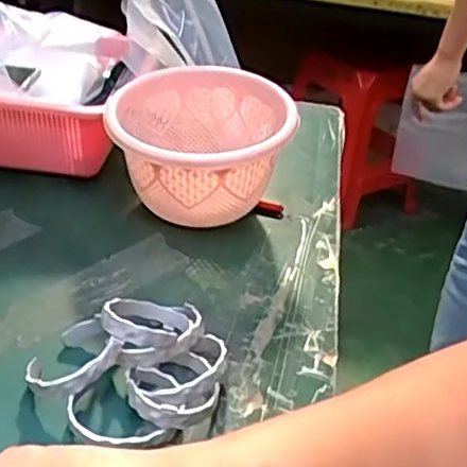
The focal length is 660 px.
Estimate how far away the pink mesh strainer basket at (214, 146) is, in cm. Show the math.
Edges: (103, 121), (300, 121)
True span ~ 16.5 cm
Apparent span = 300 - 103 = 197 px
Distance = focal length * true span / apparent span = 660 * 16.5 / 197 = 55.3 cm
